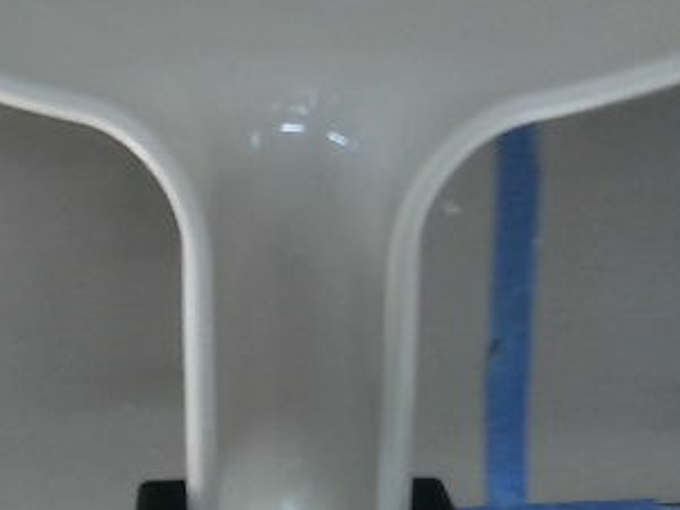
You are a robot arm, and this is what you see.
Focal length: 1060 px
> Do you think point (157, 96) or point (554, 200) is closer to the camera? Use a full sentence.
Out of point (157, 96) and point (554, 200), closest to the camera is point (157, 96).
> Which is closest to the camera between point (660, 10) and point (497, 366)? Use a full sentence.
Depth-wise, of point (660, 10) and point (497, 366), the nearer is point (660, 10).
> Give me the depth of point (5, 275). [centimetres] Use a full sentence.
Point (5, 275) appears at a camera distance of 24.8 cm.
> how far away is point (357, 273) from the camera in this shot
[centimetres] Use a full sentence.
The camera is separated from point (357, 273) by 15.3 cm.
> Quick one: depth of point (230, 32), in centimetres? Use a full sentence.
The estimated depth of point (230, 32) from the camera is 16.5 cm.
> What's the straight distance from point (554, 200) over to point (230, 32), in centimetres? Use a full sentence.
As the crow flies, point (554, 200) to point (230, 32) is 10.6 cm.
